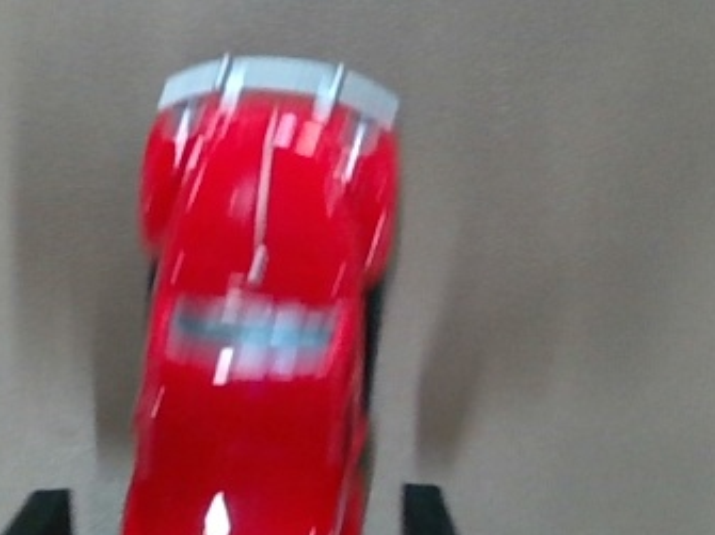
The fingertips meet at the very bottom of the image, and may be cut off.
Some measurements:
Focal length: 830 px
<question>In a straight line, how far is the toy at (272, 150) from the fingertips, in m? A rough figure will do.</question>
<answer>0.08</answer>
